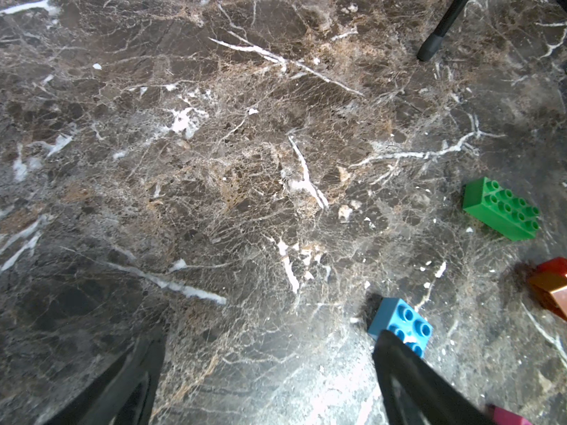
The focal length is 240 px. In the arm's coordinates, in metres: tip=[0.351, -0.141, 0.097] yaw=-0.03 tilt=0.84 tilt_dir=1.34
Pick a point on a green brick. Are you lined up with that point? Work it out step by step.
Green brick: at (505, 211)
Where the gripper would land if lowered vertically: (240, 322)
Gap right in the image ≈ 0.249 m
Gap up in the image ≈ 0.086 m
Image right, in the arm's axes = (cos(yaw), sin(yaw)) = (cos(-0.03), sin(-0.03)) = (1.000, -0.030)
Image up, in the arm's axes = (-sin(yaw), cos(yaw)) = (0.030, 1.000)
Move = gap right × image right + gap up × image up = 0.249 × (1.000, -0.030) + 0.086 × (0.030, 1.000) = (0.252, 0.079) m
Target = tip + move = (0.351, -0.141) + (0.252, 0.079) = (0.603, -0.062) m
Length of the move = √(0.252² + 0.079²) = 0.264 m
Lined up (within 0.02 m)? 0.264 ≥ 0.02, so no
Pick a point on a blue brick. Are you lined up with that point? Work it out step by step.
Blue brick: at (396, 317)
Where the gripper would land if lowered vertically: (240, 322)
Gap right in the image ≈ 0.113 m
Gap up in the image ≈ 0.001 m
Image right, in the arm's axes = (cos(yaw), sin(yaw)) = (cos(-0.03), sin(-0.03)) = (1.000, -0.030)
Image up, in the arm's axes = (-sin(yaw), cos(yaw)) = (0.030, 1.000)
Move = gap right × image right + gap up × image up = 0.113 × (1.000, -0.030) + 0.001 × (0.030, 1.000) = (0.113, -0.002) m
Target = tip + move = (0.351, -0.141) + (0.113, -0.002) = (0.464, -0.143) m
Length of the move = √(0.113² + (-0.002)²) = 0.113 m
Lined up (within 0.02 m)? 0.113 ≥ 0.02, so no
